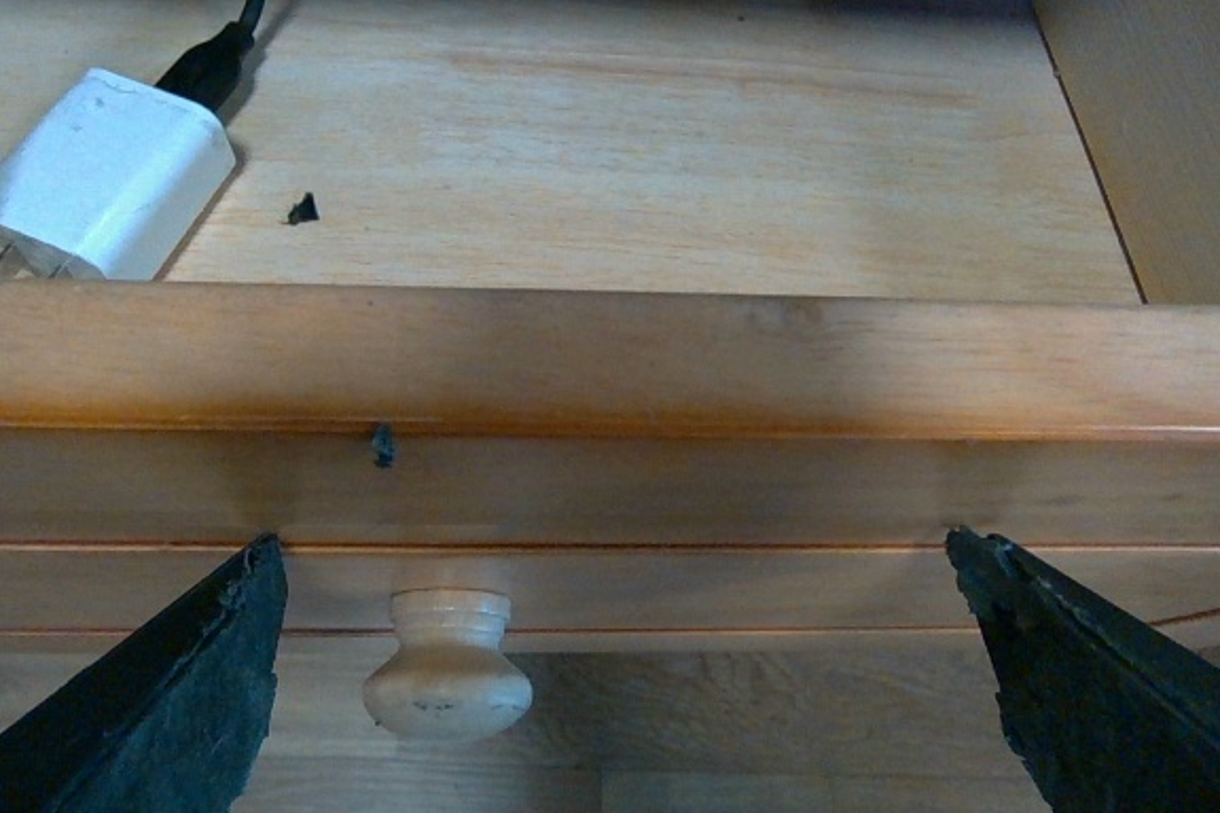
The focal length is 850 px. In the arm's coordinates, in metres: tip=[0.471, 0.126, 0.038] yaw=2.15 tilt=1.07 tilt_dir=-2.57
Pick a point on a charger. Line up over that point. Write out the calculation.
Charger: at (102, 191)
Where the gripper would land: (609, 554)
Error right in the picture ~ -0.099 m
Error up in the picture ~ 0.088 m
Picture right, in the arm's axes = (cos(yaw), sin(yaw)) = (cos(2.15), sin(2.15)) = (-0.547, 0.837)
Picture up, in the arm's axes = (-sin(yaw), cos(yaw)) = (-0.837, -0.547)
Move = error right * picture right + error up * picture up = -0.099 * (-0.547, 0.837) + 0.088 * (-0.837, -0.547) = (-0.020, -0.131) m
Goal = tip + move = (0.471, 0.126) + (-0.020, -0.131) = (0.451, -0.005) m
Length of the move = sqrt((-0.020)**2 + (-0.131)**2) = 0.133 m
Lined up already (within 0.02 m)? 0.133 >= 0.02, so no
